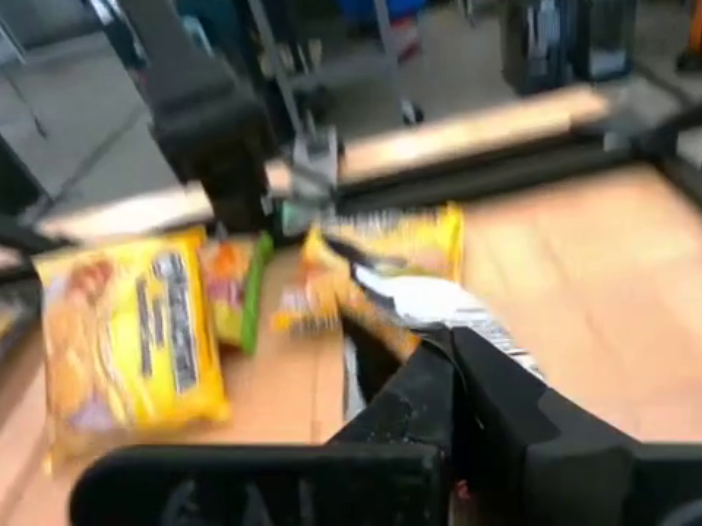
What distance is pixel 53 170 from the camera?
333.3 cm

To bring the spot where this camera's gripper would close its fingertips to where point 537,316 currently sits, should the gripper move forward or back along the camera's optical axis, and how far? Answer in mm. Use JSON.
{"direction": "forward", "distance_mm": 194}

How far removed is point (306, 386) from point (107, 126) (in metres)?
4.123

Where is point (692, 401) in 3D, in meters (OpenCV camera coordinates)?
(0.179, 0.073, 0.228)

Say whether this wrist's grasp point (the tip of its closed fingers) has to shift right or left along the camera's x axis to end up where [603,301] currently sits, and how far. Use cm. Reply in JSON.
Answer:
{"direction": "right", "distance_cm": 14.4}

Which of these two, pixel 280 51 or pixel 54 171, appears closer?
pixel 280 51

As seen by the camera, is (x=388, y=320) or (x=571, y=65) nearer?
(x=388, y=320)

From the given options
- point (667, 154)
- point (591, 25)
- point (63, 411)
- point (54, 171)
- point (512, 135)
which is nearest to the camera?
point (63, 411)

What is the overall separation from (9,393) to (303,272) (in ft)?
0.828

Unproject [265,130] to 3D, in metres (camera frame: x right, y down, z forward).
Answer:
(-0.066, -0.104, 0.382)

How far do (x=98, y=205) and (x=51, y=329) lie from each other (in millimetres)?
2717

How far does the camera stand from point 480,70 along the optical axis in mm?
2954

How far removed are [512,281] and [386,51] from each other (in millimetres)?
2353

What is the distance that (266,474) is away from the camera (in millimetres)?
35

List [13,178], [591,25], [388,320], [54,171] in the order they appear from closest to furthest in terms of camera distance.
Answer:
[388,320]
[591,25]
[13,178]
[54,171]

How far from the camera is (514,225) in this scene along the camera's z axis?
14.97 inches

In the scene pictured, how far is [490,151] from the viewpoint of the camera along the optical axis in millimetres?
444

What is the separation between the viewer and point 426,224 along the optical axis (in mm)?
357

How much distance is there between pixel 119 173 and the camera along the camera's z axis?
308.1cm

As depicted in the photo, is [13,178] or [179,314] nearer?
[179,314]

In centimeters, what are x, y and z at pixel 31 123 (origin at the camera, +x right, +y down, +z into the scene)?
(-265.2, -116.7, 421.0)

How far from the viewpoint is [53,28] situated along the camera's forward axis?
422.4 centimetres

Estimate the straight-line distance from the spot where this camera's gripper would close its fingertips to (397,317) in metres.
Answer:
0.019

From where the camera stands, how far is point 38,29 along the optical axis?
4.190 meters

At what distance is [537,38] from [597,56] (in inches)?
14.66

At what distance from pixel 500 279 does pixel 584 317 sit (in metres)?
0.066

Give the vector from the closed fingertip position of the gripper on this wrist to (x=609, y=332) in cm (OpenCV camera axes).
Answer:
(13.7, 2.4, 16.8)
